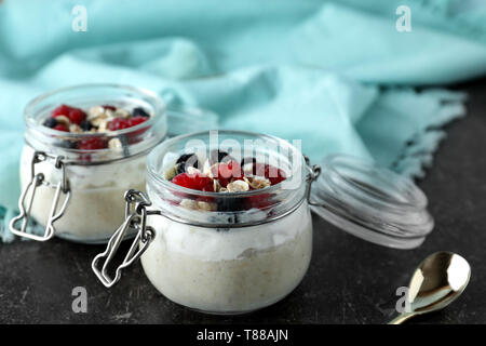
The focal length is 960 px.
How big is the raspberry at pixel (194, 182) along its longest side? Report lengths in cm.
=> 2.0 centimetres
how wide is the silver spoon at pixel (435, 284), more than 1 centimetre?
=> Yes
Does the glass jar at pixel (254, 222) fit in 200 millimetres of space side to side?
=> Yes
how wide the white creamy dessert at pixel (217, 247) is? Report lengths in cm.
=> 8.2 centimetres
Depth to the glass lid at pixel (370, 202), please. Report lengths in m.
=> 0.523 metres
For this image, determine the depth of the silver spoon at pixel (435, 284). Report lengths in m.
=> 0.499 metres
